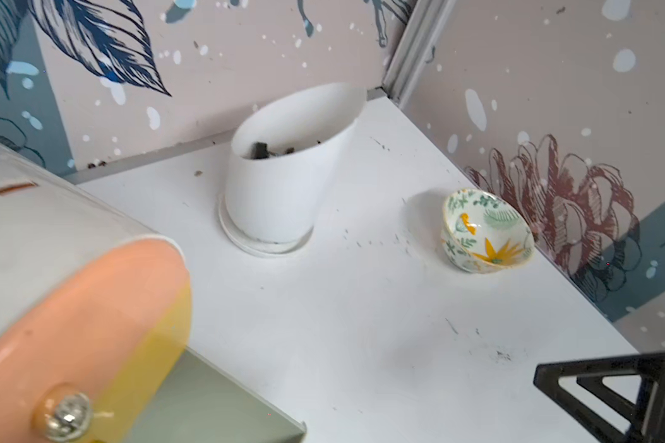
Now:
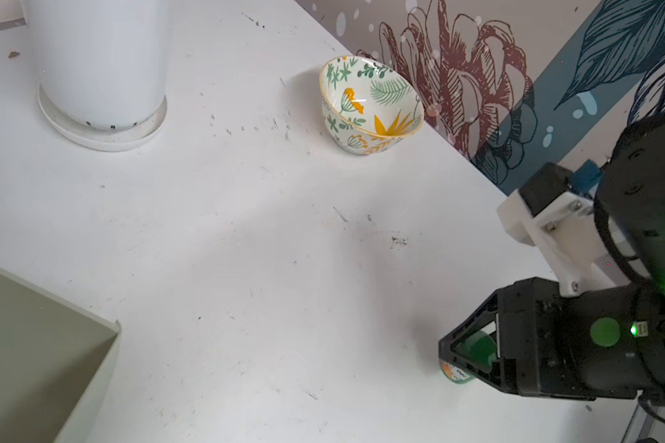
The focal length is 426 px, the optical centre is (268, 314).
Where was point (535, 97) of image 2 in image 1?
[640, 233]
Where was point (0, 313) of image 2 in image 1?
[216, 402]
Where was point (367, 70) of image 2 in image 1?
[483, 200]
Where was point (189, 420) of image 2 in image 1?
out of view
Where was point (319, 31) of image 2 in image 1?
[435, 152]
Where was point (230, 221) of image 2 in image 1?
[359, 325]
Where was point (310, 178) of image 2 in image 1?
[426, 291]
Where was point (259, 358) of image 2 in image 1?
out of view
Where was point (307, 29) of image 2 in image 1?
[426, 152]
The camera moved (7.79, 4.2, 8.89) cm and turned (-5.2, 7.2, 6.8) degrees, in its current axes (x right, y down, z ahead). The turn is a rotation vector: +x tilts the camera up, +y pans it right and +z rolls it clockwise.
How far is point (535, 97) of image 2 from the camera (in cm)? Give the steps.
Match in image 1: (640, 233)
Lens distortion: small, but non-square pixels can throw off triangulation
Depth by eye ≈ 52.9 cm
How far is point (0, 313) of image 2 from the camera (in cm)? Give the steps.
Match in image 1: (216, 402)
Lens distortion: small
Corrected for the turn = (216, 402) rotated by (5.2, -7.2, -6.8) degrees = (171, 373)
Parallax in x = 171 − 0 = 171 px
Pixels from centre = 171 − 268 = -97 px
Depth = (focal length × move right − pixels from centre × move ahead) ÷ parallax = (426 × 7.79 − (-97) × 8.89) ÷ 171 = (3318.54 − (-862.33)) ÷ 171 = 4180.87 ÷ 171 = 24.4 cm
